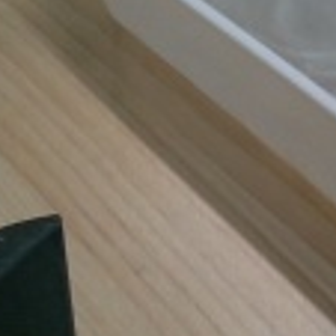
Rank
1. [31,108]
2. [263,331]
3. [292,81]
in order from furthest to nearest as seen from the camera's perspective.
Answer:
[31,108] > [263,331] > [292,81]

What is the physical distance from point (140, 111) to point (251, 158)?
4.0 centimetres

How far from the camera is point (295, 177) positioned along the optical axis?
18.3cm

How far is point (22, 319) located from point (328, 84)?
0.142 m

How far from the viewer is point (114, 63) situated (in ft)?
0.736

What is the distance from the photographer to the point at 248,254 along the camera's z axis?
0.172 m

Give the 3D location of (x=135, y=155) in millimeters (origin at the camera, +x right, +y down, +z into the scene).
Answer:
(-9, -3, 199)

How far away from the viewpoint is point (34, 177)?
0.659ft

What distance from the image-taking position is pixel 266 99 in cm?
15.8

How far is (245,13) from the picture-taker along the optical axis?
0.187 meters

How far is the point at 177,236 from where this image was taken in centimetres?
17.9

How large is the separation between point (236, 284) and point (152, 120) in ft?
0.207

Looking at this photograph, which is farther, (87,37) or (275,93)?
(87,37)

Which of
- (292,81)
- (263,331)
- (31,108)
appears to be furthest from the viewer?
(31,108)

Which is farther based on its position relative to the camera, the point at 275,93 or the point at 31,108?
the point at 31,108

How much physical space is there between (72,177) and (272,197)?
2.32 inches

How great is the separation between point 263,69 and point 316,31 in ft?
0.149

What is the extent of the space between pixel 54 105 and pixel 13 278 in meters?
0.140

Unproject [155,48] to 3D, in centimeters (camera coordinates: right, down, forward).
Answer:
(-0.3, -3.7, 21.1)

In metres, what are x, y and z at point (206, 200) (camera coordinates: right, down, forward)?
(0.011, 0.009, 0.184)

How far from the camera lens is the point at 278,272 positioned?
16.7cm

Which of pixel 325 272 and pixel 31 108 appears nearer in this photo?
pixel 325 272

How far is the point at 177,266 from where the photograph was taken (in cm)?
17.3
